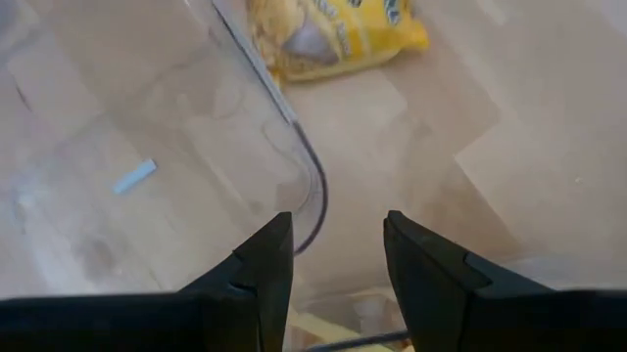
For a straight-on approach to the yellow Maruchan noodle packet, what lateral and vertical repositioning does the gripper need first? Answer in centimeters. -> 0.6cm left / 6.8cm up
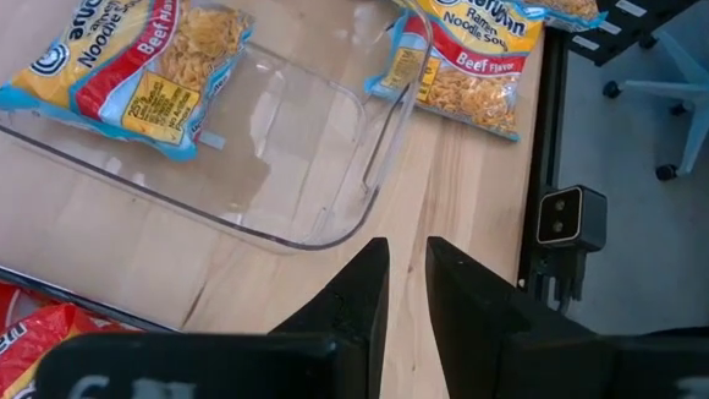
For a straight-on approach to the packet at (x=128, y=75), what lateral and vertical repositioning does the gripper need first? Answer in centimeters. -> 15.8cm left / 3.5cm up
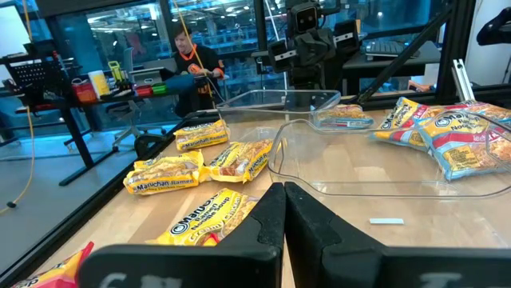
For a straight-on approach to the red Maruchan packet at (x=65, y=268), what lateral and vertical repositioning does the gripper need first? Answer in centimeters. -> 20.9cm left / 15.2cm down
